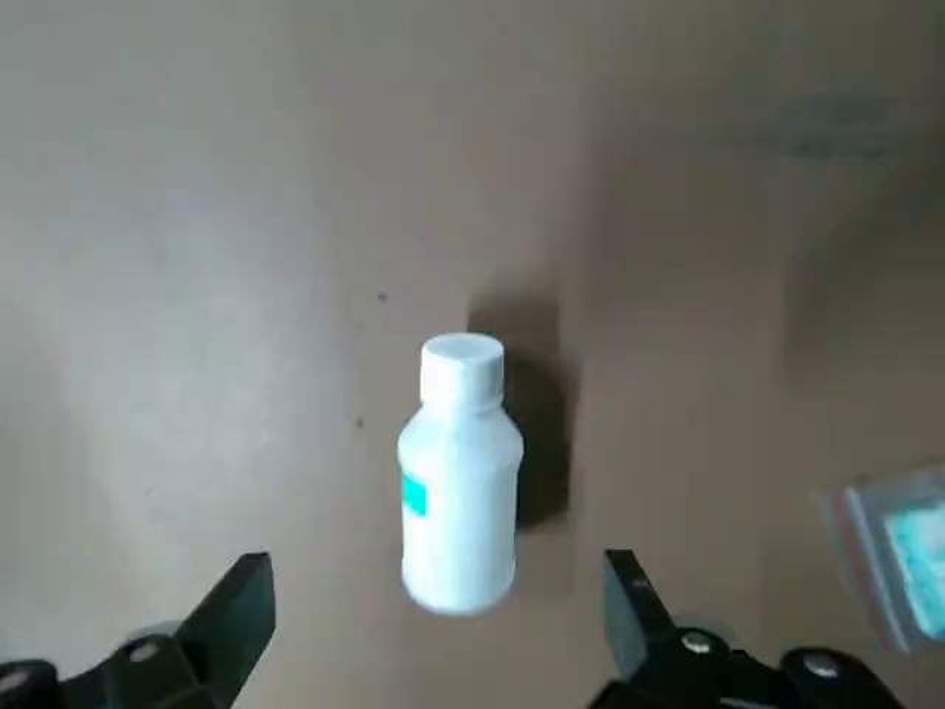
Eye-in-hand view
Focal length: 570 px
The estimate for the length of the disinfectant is eleven centimetres.
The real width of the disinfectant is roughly four centimetres.
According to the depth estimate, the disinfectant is twenty centimetres from the camera.
